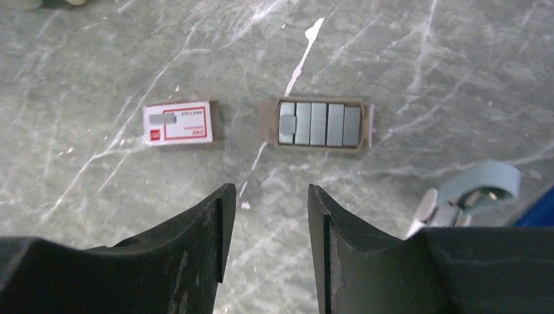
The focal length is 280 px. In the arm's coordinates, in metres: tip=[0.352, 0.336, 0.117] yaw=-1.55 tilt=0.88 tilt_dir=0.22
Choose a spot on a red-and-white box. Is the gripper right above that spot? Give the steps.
Red-and-white box: at (178, 122)
Spot straight below the gripper: (303, 174)
Offset right in the picture ≈ -0.112 m
Offset up in the picture ≈ 0.045 m
Picture right, in the arm's axes = (cos(yaw), sin(yaw)) = (cos(-1.55), sin(-1.55)) = (0.021, -1.000)
Picture up, in the arm's axes = (-sin(yaw), cos(yaw)) = (1.000, 0.021)
Move = offset right × picture right + offset up × picture up = -0.112 × (0.021, -1.000) + 0.045 × (1.000, 0.021) = (0.043, 0.113) m
Target = tip + move = (0.352, 0.336) + (0.043, 0.113) = (0.395, 0.449) m
Length of the move = √(0.043² + 0.113²) = 0.121 m
Lined up (within 0.02 m)? 0.121 ≥ 0.02, so no
